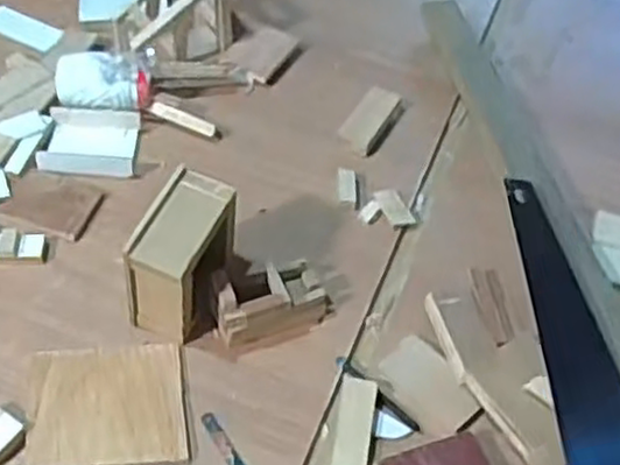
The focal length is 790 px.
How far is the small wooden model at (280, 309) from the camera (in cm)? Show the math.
Edges: (215, 317), (329, 295)
Actual size ~ 10.9 cm
Size in pixels = sqrt((329 - 215)**2 + (317 - 295)**2) = 116 px
Distance from the camera = focal length * actual size / size in pixels = 790 * 10.9 / 116 = 74.2 cm
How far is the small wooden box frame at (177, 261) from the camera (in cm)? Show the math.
Edges: (212, 177), (138, 329)
Actual size ~ 15.3 cm
Size in pixels = sqrt((212 - 138)**2 + (329 - 177)**2) = 169 px
Distance from the camera = focal length * actual size / size in pixels = 790 * 15.3 / 169 = 71.5 cm
